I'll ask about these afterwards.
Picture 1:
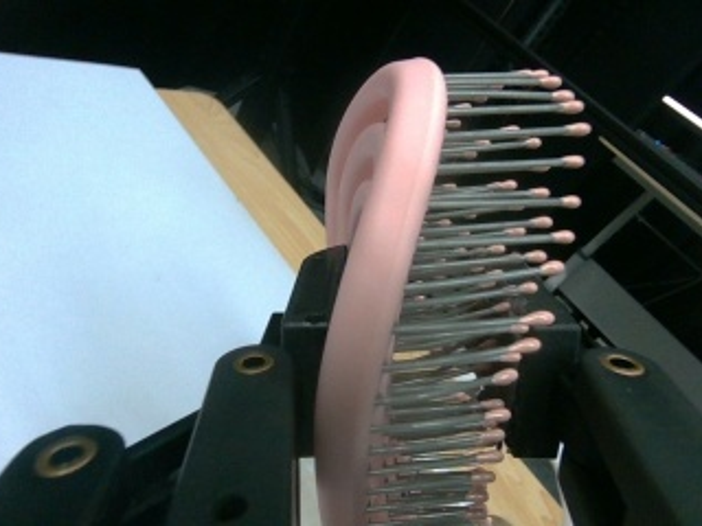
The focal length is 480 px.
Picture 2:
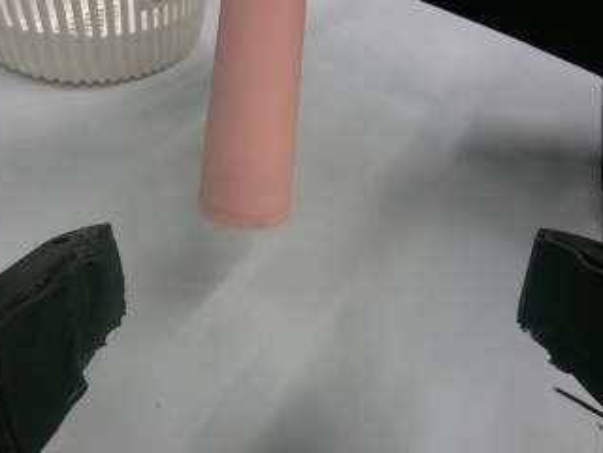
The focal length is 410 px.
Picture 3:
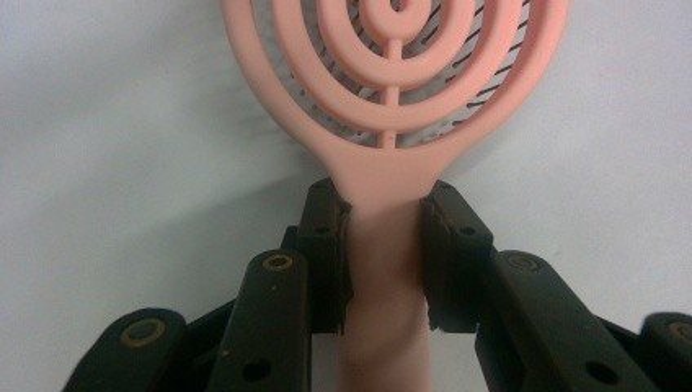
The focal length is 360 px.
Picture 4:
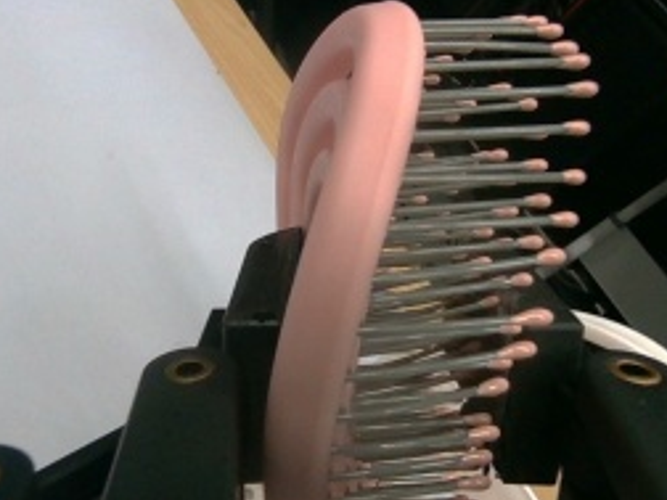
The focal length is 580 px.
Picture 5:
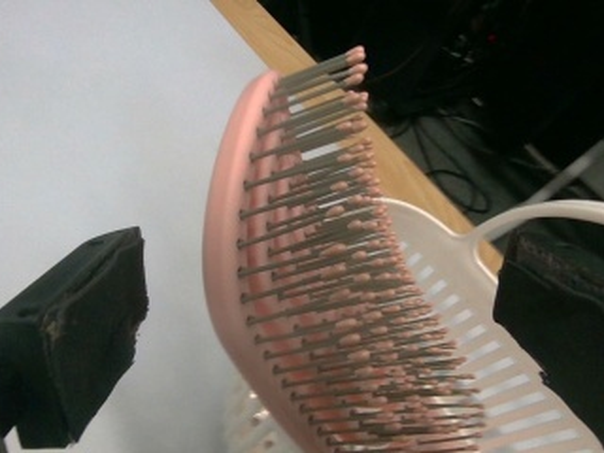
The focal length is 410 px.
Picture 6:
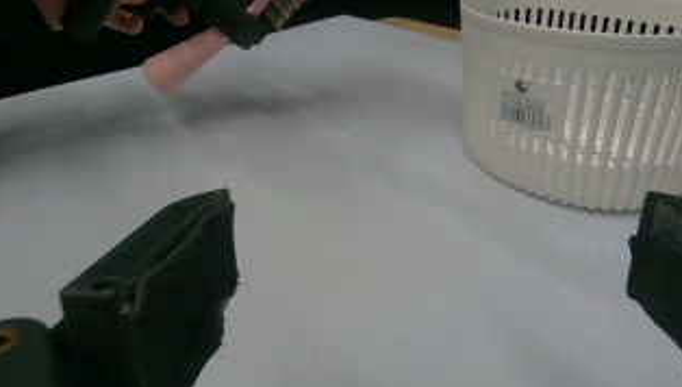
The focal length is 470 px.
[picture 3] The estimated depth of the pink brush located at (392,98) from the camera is 0.070 m.
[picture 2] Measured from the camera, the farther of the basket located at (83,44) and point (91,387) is the basket located at (83,44).
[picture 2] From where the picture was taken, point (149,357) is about 0.145 m away.
